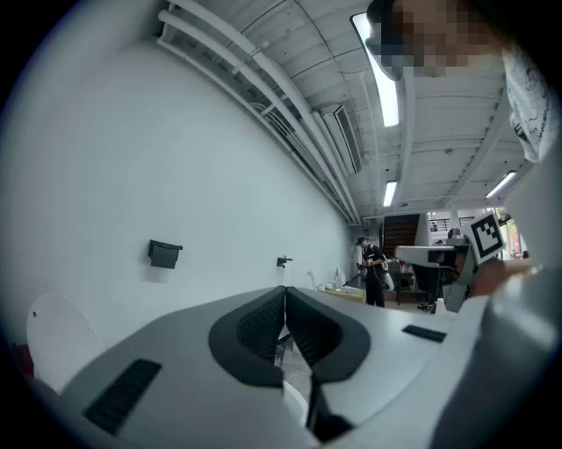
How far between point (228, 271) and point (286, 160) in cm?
150.2

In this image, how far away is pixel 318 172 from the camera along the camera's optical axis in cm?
215.9

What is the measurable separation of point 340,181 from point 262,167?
1488 millimetres

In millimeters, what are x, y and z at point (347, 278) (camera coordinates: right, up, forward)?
(2324, -1946, 4233)

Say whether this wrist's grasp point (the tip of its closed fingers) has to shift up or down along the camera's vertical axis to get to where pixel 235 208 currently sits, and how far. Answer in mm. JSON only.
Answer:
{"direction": "up", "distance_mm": 180}

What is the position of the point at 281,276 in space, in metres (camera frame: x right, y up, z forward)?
(-0.002, -0.600, 1.439)

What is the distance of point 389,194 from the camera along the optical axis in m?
2.26

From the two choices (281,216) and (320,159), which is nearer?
(281,216)

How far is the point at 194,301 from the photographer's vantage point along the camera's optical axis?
717mm

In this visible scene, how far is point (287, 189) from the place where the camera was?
1.65 m

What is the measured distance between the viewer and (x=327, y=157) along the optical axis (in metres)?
1.69

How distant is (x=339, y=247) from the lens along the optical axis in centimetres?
343.1

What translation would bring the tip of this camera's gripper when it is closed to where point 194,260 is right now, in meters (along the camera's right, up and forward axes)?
(-0.577, -0.185, 0.652)

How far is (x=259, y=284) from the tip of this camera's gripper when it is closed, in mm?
1212

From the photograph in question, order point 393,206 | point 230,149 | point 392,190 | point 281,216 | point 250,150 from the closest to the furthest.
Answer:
1. point 230,149
2. point 250,150
3. point 281,216
4. point 392,190
5. point 393,206

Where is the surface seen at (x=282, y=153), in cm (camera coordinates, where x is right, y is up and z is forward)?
(0.9, 93.3, 162.6)

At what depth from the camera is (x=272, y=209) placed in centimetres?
140.4

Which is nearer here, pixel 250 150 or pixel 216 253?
pixel 216 253

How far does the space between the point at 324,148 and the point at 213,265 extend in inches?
70.26

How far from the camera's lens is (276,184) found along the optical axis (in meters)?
1.49

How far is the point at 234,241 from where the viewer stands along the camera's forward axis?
102.3 cm

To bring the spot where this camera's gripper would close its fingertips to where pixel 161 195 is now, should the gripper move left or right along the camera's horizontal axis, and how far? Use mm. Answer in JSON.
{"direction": "left", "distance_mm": 723}

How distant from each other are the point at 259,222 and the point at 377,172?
2.20 metres

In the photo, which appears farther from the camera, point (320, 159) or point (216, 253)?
point (320, 159)

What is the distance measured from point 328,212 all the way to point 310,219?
983mm

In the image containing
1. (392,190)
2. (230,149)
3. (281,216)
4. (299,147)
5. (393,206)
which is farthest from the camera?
(393,206)

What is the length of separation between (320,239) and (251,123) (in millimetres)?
2071
